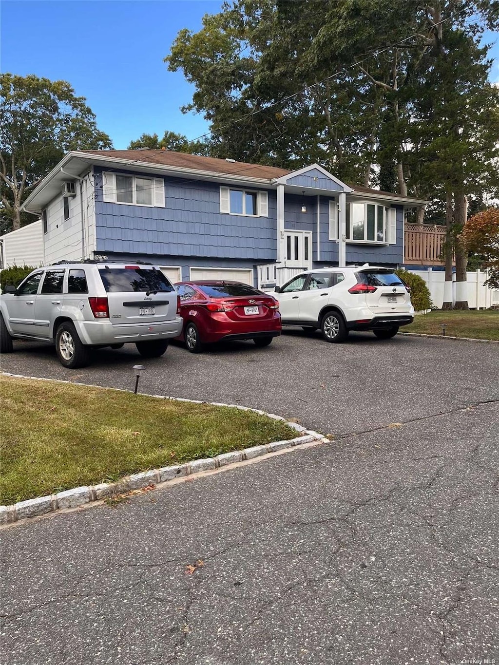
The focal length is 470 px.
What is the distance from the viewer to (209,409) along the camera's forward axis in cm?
582

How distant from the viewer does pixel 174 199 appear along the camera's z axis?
723 inches

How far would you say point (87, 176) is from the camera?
17.1m

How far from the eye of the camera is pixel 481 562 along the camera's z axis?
2.82m

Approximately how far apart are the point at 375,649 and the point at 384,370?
6.44 metres

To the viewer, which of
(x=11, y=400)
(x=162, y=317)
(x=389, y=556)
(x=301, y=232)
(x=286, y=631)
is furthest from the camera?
(x=301, y=232)

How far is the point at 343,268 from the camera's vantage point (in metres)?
11.6

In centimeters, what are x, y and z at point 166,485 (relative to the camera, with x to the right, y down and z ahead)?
(-71, 132, 408)

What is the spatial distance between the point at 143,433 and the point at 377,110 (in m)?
28.3

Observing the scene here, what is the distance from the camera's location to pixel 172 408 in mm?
5832

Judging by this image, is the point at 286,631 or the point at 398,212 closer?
the point at 286,631

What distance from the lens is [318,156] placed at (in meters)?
31.1

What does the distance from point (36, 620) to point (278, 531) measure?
1529 mm

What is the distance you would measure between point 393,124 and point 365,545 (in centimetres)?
2363

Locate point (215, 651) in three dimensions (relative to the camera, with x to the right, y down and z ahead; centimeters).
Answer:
(-16, 149, 221)

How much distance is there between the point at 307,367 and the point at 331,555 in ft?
18.7

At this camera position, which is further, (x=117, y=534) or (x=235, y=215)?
(x=235, y=215)

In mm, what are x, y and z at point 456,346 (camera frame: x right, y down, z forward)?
(4741, 324, 10820)

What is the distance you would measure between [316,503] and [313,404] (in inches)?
109

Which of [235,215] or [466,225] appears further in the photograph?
[235,215]

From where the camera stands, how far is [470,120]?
66.7 feet

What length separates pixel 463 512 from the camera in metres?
3.42

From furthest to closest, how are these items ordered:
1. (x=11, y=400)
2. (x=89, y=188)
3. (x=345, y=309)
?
(x=89, y=188) → (x=345, y=309) → (x=11, y=400)
